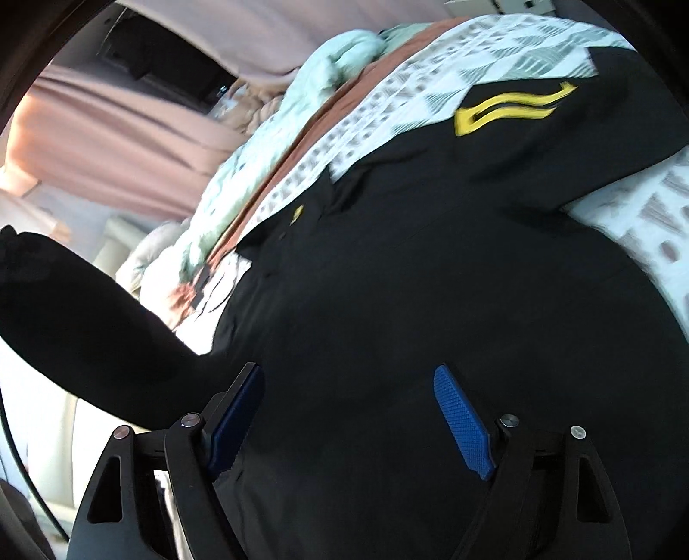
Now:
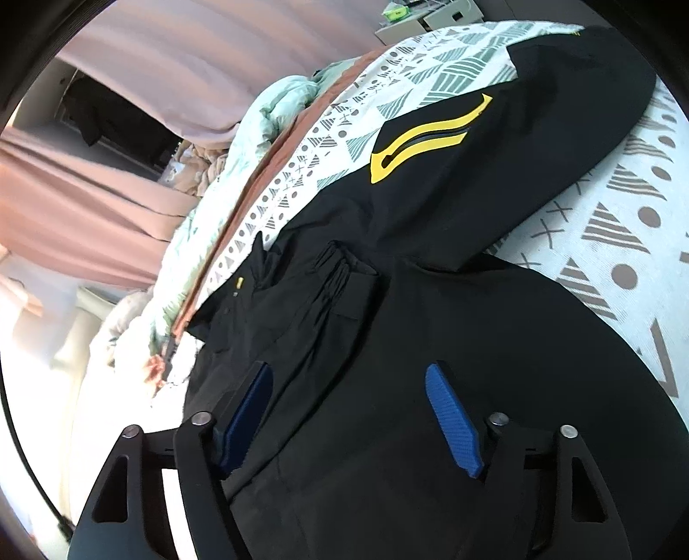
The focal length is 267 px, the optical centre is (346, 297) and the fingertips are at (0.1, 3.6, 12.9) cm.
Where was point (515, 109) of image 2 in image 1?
[595, 101]
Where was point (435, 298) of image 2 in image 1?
[511, 240]
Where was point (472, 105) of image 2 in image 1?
[553, 89]
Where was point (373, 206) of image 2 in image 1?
[457, 155]
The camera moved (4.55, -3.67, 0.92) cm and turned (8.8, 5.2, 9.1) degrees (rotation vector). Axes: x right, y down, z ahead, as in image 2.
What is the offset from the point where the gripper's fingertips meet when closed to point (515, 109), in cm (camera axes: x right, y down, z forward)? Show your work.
Same point in image 1: (595, 101)
Lens distortion: too large to triangulate
Estimated depth ≈ 14.4 cm
Right of the camera ≈ 13.9 cm
Down from the camera ≈ -15.5 cm
From the fingertips = (right, down, depth) − fingertips = (13.9, -15.5, 14.4) − (0.1, 3.6, 12.9) = (13.8, -19.1, 1.5) cm
Is that point where the fingertips would close? no
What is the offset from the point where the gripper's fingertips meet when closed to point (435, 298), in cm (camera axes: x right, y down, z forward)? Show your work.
Same point in image 1: (511, 240)
Lens distortion: too large to triangulate
Estimated depth ≈ 16.2 cm
Right of the camera ≈ 5.6 cm
Down from the camera ≈ 0.1 cm
From the fingertips = (right, down, depth) − fingertips = (5.6, 0.1, 16.2) − (0.1, 3.6, 12.9) = (5.5, -3.5, 3.3) cm
Is that point where the fingertips would close? no
